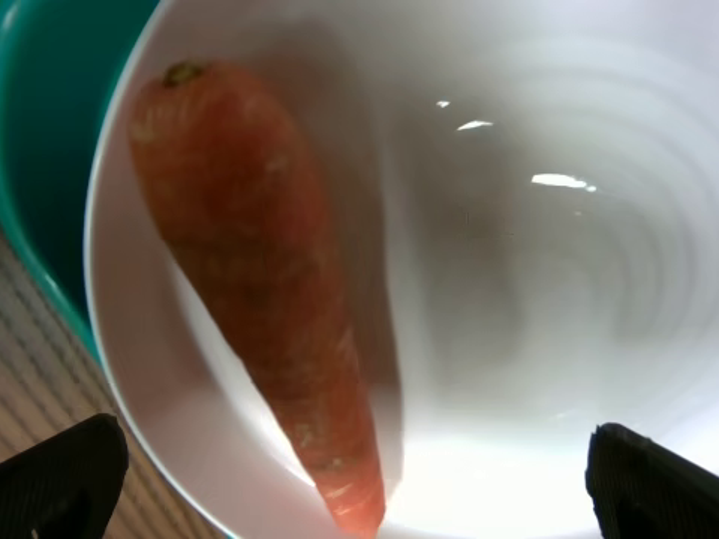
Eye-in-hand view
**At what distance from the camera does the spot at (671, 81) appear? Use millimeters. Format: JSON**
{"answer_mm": 92}

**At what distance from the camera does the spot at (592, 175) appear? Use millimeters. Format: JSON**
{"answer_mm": 101}

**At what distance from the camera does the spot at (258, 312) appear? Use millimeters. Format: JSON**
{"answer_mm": 86}

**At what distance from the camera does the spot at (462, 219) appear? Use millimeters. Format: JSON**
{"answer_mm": 106}

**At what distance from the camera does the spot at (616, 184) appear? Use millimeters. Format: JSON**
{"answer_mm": 102}

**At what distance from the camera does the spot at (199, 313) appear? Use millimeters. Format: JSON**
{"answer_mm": 117}

